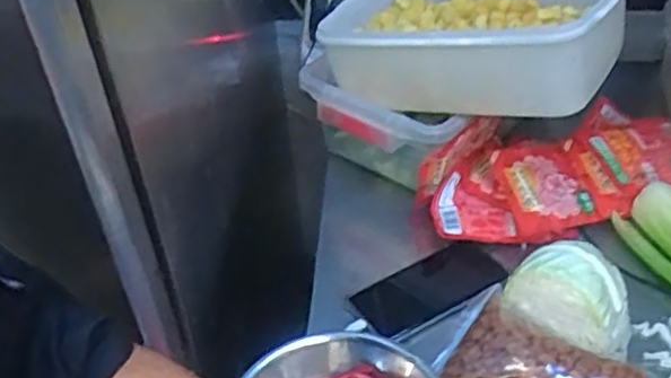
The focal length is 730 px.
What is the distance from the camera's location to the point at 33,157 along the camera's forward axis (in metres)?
0.424

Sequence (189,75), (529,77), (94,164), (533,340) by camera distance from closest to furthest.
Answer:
(94,164), (533,340), (529,77), (189,75)

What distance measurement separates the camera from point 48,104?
1.315 feet

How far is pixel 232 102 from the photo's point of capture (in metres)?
1.124

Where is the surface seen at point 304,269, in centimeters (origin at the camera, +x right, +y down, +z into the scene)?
(-5.2, 13.6, 123.3)

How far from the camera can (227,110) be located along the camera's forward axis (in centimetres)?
111.8

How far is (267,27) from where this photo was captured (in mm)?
1149

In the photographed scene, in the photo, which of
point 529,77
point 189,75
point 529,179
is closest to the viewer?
point 529,77

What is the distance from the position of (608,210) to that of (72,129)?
2.053 feet

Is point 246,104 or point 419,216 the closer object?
point 419,216

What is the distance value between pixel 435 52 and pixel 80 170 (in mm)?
470

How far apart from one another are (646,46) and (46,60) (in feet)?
3.289

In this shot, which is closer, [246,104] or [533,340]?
[533,340]

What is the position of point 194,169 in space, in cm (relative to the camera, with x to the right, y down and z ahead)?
(-21.2, -2.9, 111.1)

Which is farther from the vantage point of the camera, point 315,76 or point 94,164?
point 315,76

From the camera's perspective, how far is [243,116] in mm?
1143

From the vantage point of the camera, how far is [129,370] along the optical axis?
0.393 meters

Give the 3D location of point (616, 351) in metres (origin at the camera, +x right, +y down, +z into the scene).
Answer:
(0.254, 0.147, 0.647)

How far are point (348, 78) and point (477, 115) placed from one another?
0.528 feet

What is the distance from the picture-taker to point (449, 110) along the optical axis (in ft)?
2.687

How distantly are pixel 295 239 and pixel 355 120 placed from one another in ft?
1.437

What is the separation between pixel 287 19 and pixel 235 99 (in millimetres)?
151

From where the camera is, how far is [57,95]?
398 mm
